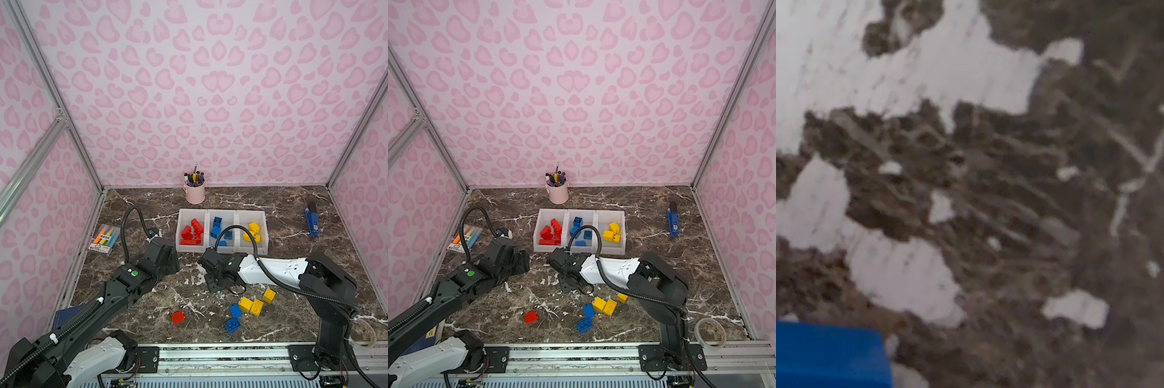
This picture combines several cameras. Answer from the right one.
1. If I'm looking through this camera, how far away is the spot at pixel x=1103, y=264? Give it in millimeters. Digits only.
113
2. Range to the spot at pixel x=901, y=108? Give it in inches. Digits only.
3.7
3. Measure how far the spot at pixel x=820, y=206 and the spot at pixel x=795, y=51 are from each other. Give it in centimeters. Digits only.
2.6
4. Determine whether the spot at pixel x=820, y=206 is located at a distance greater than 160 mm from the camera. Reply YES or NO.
NO.
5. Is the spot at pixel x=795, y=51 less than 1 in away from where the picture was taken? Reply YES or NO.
NO.
